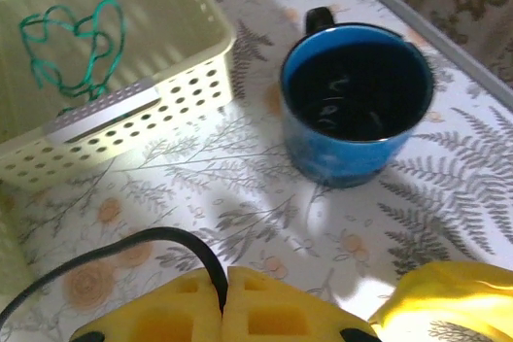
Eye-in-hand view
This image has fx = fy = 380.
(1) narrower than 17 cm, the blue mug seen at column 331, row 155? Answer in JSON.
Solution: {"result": true}
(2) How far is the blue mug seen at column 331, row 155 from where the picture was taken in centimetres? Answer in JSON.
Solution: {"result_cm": 22.9}
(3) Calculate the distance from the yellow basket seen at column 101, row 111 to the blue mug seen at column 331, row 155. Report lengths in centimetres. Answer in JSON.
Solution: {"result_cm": 14.9}
